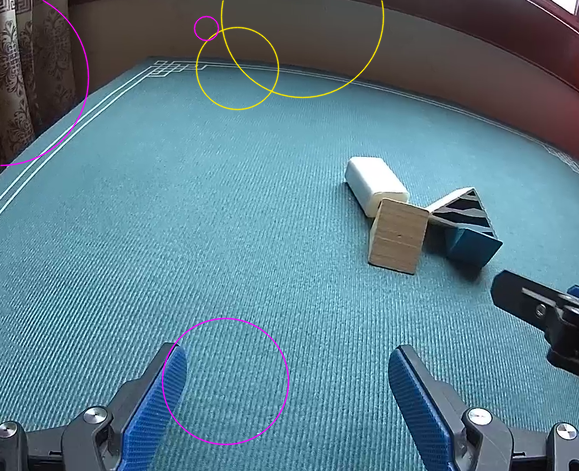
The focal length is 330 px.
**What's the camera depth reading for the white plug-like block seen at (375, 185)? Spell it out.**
twenty centimetres

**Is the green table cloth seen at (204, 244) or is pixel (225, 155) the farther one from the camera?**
pixel (225, 155)

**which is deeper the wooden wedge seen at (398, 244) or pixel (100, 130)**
pixel (100, 130)

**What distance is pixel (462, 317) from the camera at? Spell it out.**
sixteen centimetres

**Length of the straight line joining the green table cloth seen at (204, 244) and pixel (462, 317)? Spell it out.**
fifteen centimetres

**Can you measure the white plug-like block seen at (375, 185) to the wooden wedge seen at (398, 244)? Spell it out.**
four centimetres

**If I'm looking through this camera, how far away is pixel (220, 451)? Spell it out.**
ten centimetres

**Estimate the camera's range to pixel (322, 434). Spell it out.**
eleven centimetres

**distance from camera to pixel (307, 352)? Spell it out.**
fourteen centimetres

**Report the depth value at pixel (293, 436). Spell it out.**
eleven centimetres

